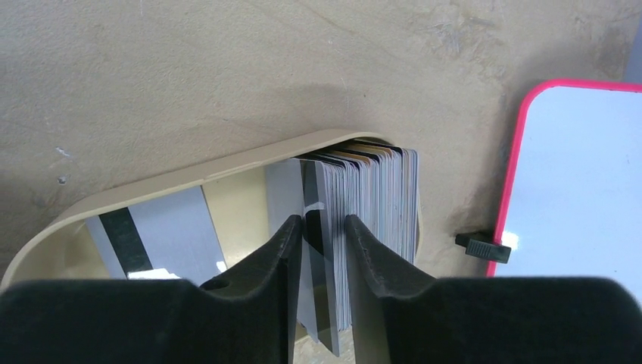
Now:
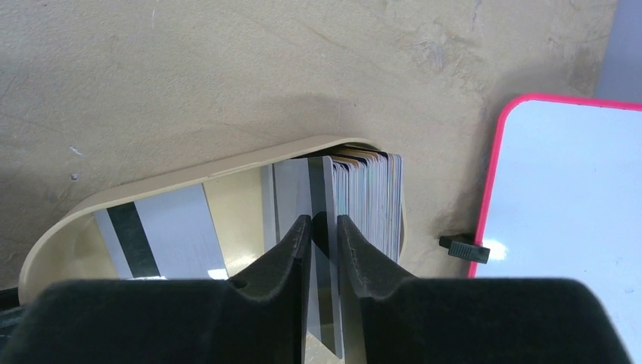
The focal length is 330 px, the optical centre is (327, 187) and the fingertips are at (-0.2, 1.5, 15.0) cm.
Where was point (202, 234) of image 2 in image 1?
[202, 238]
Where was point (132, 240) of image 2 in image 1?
[127, 246]
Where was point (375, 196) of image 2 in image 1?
[388, 195]
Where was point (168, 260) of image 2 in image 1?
[166, 266]
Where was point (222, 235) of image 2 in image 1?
[224, 239]
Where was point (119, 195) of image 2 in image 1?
[112, 200]
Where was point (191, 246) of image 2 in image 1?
[191, 251]
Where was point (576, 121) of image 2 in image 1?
[607, 108]
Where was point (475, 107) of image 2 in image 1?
[494, 95]
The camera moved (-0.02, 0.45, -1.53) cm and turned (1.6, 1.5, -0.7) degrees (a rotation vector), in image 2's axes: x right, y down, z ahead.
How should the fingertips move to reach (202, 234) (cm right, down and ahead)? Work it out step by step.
Match in image 1: (202, 238)
Lens distortion: small
Corrected for the turn = (202, 238) rotated by (-1.6, -1.5, 0.7) degrees = (191, 246)
Disparity in y = 246 - 234 = 12 px
Pixels from centre = 246 - 187 = 59 px
Depth = (focal length × move down - pixels from centre × move ahead) / disparity = (330 × 0.45 - 59 × (-1.53)) / 12 = (148.5 - (-90.27)) / 12 = 238.77 / 12 = 19.9 cm
Right of the camera = (x - centre x) × depth / focal length = (202 - 327) × 19.9 / 330 = -7.5 cm
Down from the camera = (y - centre y) × depth / focal length = (234 - 187) × 19.9 / 330 = 2.8 cm
Offset = (right, down, depth) - fingertips = (-7.5, 2.8, 19.9) - (-0.2, 1.5, 15.0) = (-7.3, 1.3, 4.9) cm
Between the fingers? no
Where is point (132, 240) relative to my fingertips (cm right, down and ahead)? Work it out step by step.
Match in image 1: (127, 246)
Lens distortion: small
Corrected for the turn = (127, 246) rotated by (-1.6, -1.5, 0.7) degrees = (113, 254)
Disparity in x = 113 - 132 = -19 px
Pixels from centre = 113 - 327 = -214 px
Depth = (focal length × move right - pixels from centre × move ahead) / disparity = (330 × (-0.02) - (-214) × (-1.53)) / (-19) = (-6.6 - 327.42) / (-19) = -334.02 / (-19) = 17.6 cm
Right of the camera = (x - centre x) × depth / focal length = (132 - 327) × 17.6 / 330 = -10.4 cm
Down from the camera = (y - centre y) × depth / focal length = (240 - 187) × 17.6 / 330 = 2.8 cm
Offset = (right, down, depth) - fingertips = (-10.4, 2.8, 17.6) - (-0.2, 1.5, 15.0) = (-10.2, 1.3, 2.6) cm
Between the fingers? no
